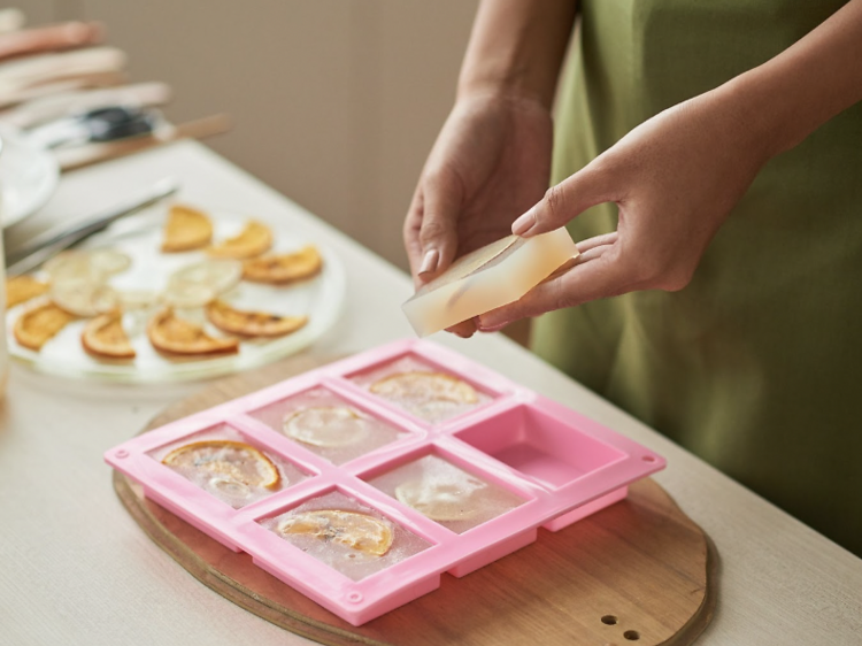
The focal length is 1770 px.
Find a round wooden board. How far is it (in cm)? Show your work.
Location: (495, 599)
Opposite edges: (132, 516), (712, 599)
Apparent span = sqrt((712 - 132)**2 + (599 - 516)**2) = 586 px
True span ~ 28.7 cm
Depth = focal length * true span / apparent span = 1770 * 28.7 / 586 = 86.7 cm
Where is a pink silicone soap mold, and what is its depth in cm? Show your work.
Location: (385, 474)
Opposite edges: (118, 469), (661, 460)
Apparent span = sqrt((661 - 118)**2 + (469 - 460)**2) = 543 px
True span ~ 28.2 cm
Depth = focal length * true span / apparent span = 1770 * 28.2 / 543 = 91.9 cm
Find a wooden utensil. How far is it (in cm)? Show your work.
Location: (141, 141)
Opposite edges: (59, 162), (229, 121)
Apparent span = sqrt((229 - 59)**2 + (162 - 121)**2) = 175 px
True span ~ 13.9 cm
Depth = focal length * true span / apparent span = 1770 * 13.9 / 175 = 140.6 cm
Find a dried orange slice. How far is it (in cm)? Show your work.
Location: (225, 462)
Opposite edges: (166, 455), (279, 475)
Apparent span = sqrt((279 - 166)**2 + (475 - 455)**2) = 115 px
True span ~ 6.0 cm
Depth = focal length * true span / apparent span = 1770 * 6.0 / 115 = 92.3 cm
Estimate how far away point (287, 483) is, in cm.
91.2
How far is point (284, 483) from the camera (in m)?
0.912
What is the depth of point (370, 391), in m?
1.005
